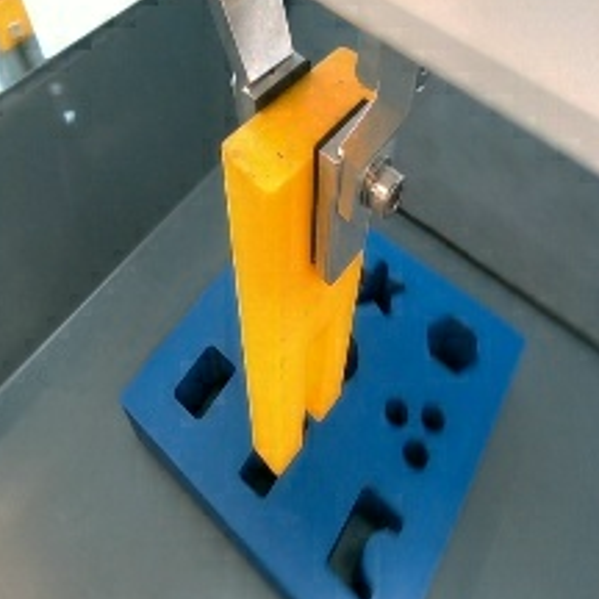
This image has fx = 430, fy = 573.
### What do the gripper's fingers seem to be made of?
Metal with dark pads

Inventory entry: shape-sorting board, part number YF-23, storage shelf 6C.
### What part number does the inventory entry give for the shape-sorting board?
YF-23

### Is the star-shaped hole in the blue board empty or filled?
Empty

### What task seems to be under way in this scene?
A gripped piece is being lined up to go into a matching hole in a board.

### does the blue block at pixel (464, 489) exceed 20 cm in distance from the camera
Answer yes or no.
yes

